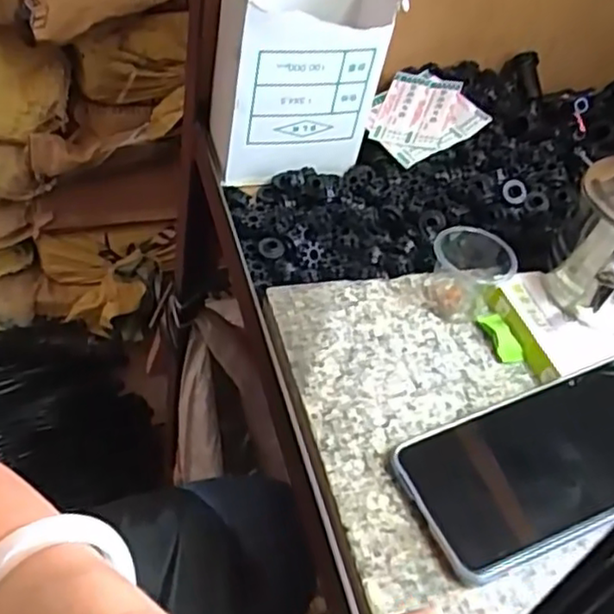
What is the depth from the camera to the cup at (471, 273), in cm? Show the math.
Opposite edges: (471, 227), (471, 320)
True span across the line of sight ≈ 6.1 cm
Span in pixels = 320 - 227 = 93 px
Focal length ≈ 680 px
Depth = focal length × true span / span in pixels = 680 × 6.1 / 93 = 44.6 cm
